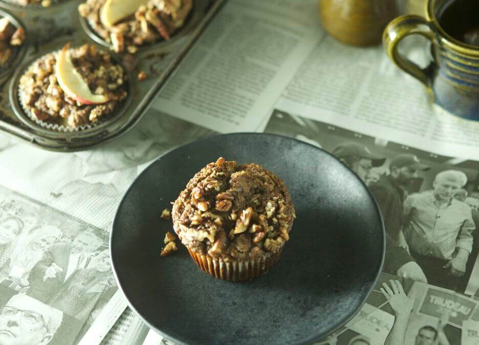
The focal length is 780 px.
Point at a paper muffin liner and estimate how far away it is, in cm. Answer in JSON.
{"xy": [56, 124], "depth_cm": 56.5}
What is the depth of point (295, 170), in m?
0.527
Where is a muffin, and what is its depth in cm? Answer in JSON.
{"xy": [234, 219], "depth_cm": 46.7}
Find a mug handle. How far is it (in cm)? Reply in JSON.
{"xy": [402, 32], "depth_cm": 56.2}
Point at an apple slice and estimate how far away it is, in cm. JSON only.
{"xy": [74, 80], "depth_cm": 57.2}
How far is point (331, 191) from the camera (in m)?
0.515
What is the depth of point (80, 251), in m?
0.529
